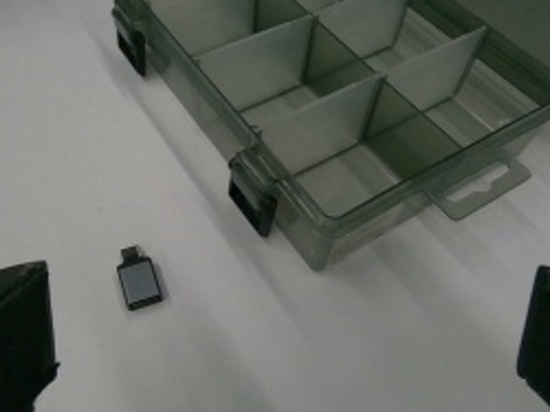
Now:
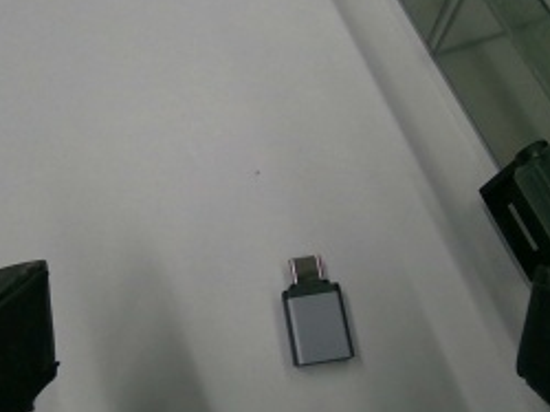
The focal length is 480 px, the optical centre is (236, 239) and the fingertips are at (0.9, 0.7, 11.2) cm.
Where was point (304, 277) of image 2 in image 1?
[129, 257]
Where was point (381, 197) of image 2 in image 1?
[175, 208]
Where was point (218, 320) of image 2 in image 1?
[79, 291]
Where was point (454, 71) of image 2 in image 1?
[211, 135]
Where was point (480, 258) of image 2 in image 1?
[237, 232]
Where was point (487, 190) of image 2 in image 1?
[231, 191]
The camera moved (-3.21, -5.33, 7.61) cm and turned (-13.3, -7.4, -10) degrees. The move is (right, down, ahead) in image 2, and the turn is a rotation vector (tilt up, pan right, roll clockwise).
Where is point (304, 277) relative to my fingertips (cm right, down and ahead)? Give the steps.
In image 1: (129, 257)
Lens distortion: small
Corrected for the turn = (129, 257) rotated by (13.3, 7.4, 10) degrees = (199, 132)
Disparity in y = 132 − 277 = -145 px
Pixels from centre = 132 − 239 = -107 px
Depth = (focal length × move down − pixels from centre × move ahead) / disparity = (480 × (-5.33) − (-107) × 7.61) / (-145) = (-2558.4 − (-814.27)) / (-145) = -1744.13 / (-145) = 12.0 cm
Right of the camera = (x − centre x) × depth / focal length = (304 − 236) × 12.0 / 480 = 1.7 cm
Down from the camera = (y − centre y) × depth / focal length = (277 − 239) × 12.0 / 480 = 0.9 cm
From the fingertips = (right, down, depth) − fingertips = (1.7, 0.9, 12.0) − (0.9, 0.7, 11.2) = (0.8, 0.2, 0.8) cm
Between the fingers? maybe
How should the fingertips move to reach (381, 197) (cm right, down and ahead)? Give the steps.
In image 1: (175, 208)
Lens distortion: small
Corrected for the turn = (175, 208) rotated by (13.3, 7.4, 10) degrees = (252, 88)
Disparity in x = 252 − 381 = -129 px
Pixels from centre = 252 − 236 = 16 px
Depth = (focal length × move right − pixels from centre × move ahead) / disparity = (480 × (-3.21) − 16 × 7.61) / (-129) = (-1540.8 − 121.76) / (-129) = -1662.56 / (-129) = 12.9 cm
Right of the camera = (x − centre x) × depth / focal length = (381 − 236) × 12.9 / 480 = 3.9 cm
Down from the camera = (y − centre y) × depth / focal length = (197 − 239) × 12.9 / 480 = -1.1 cm
From the fingertips = (right, down, depth) − fingertips = (3.9, -1.1, 12.9) − (0.9, 0.7, 11.2) = (3.0, -1.8, 1.7) cm
Between the fingers? no
